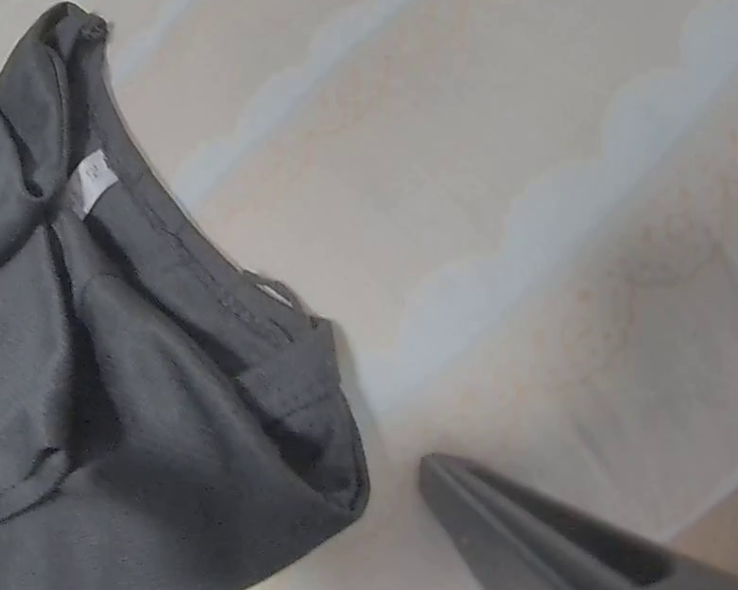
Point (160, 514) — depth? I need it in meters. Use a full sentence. Looking through the camera, point (160, 514) is about 0.097 m away.
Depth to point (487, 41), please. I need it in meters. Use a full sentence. The camera sees point (487, 41) at a depth of 0.115 m.
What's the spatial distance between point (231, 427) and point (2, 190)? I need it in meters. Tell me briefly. Straight-line distance, point (231, 427) to point (2, 190): 0.116 m.
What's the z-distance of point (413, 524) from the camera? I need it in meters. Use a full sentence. Looking through the camera, point (413, 524) is about 0.097 m away.
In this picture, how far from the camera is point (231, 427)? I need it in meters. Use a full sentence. From the lens, point (231, 427) is about 0.095 m away.
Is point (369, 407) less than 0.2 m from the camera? yes
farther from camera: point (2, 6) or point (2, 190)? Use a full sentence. As for point (2, 6) and point (2, 190), the farther away is point (2, 6).
